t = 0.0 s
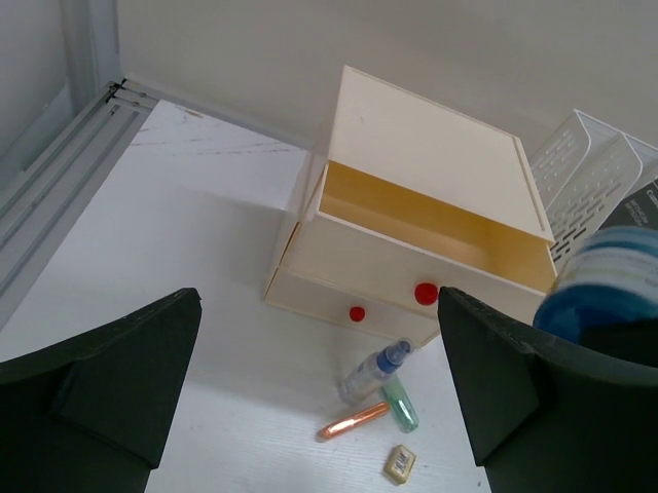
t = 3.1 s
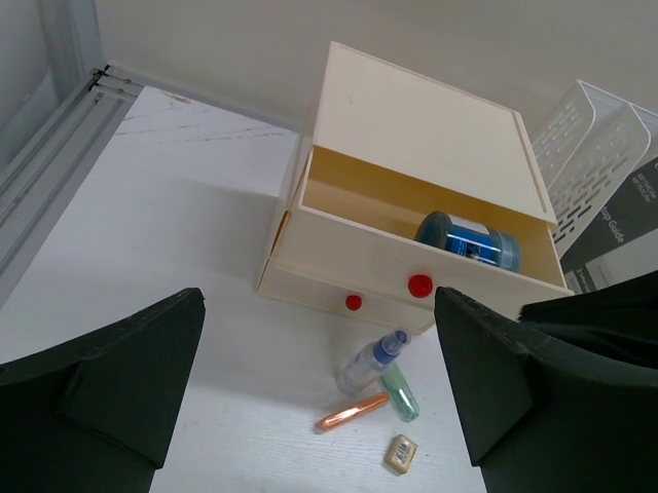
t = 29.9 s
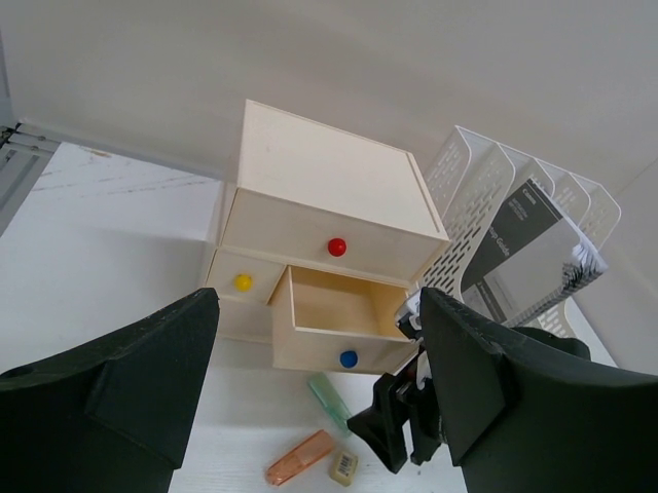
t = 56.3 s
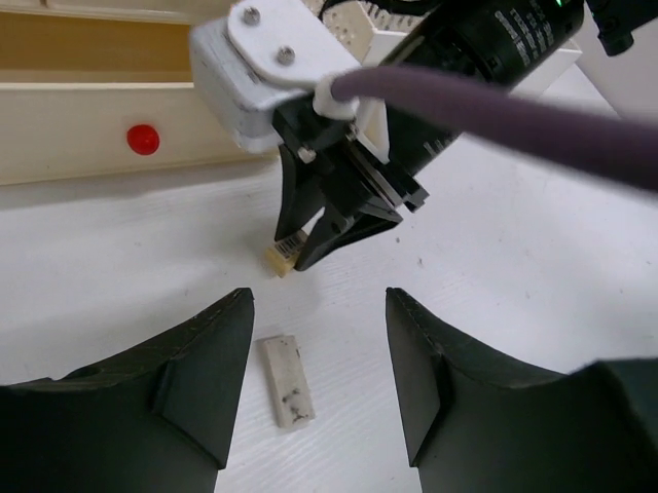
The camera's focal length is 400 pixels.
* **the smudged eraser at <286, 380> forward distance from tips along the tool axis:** 1.3 cm
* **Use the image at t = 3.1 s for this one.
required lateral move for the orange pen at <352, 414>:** Right
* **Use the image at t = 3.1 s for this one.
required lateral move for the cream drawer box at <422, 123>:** Right
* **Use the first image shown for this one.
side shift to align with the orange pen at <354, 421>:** 3.0 cm right
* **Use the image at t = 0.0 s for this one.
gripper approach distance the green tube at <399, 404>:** 7.7 cm
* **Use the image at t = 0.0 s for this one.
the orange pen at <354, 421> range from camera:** 43.7 cm
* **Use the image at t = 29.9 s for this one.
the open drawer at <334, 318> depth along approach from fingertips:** 16.8 cm
